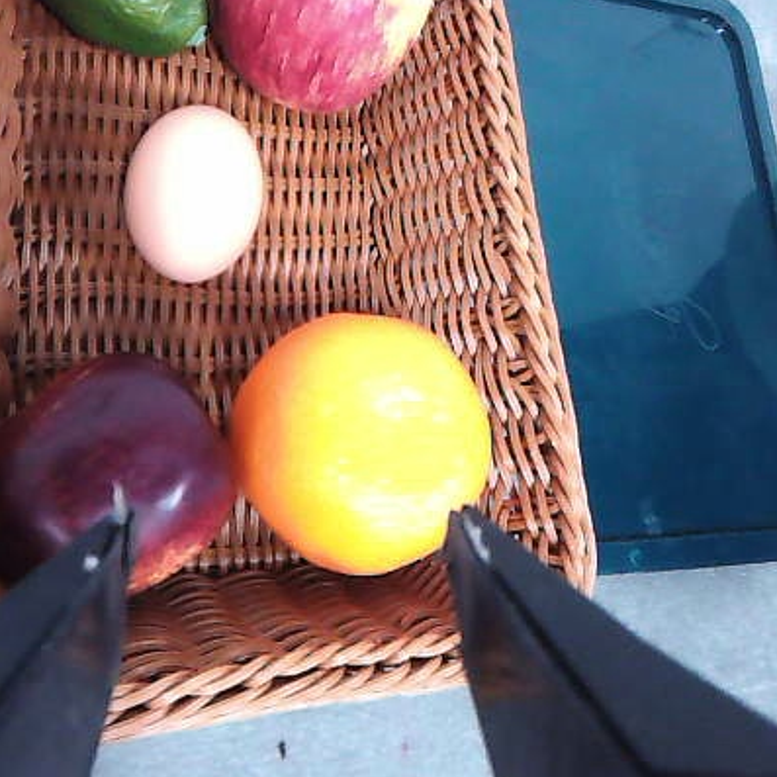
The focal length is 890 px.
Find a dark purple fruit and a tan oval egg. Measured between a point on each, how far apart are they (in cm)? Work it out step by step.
Dark purple fruit: at (116, 421), depth ~ 22.0 cm
Tan oval egg: at (194, 171), depth ~ 27.0 cm
Offset across the image ~ 7.2 cm
Depth offset = 27.0 - 22.0 = 5.0 cm
Total distance = sqrt(offset across the image**2 + depth offset**2) = sqrt(7.2**2 + 5.0**2) = 8.8 cm
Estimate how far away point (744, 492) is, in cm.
37.1
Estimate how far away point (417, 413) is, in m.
0.25
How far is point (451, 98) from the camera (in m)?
0.32
